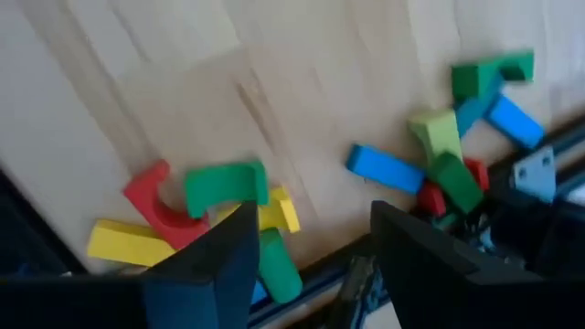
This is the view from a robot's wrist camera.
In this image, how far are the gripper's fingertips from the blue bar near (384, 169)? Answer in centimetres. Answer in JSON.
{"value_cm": 17.3}
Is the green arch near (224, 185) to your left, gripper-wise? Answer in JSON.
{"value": true}
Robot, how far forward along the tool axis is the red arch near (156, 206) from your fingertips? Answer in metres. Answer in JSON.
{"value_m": 0.104}
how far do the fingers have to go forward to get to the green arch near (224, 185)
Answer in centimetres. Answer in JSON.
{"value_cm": 11.8}
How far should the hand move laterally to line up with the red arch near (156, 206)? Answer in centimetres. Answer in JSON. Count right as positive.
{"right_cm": -11.5}
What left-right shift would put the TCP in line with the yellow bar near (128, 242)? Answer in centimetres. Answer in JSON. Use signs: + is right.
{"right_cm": -14.0}
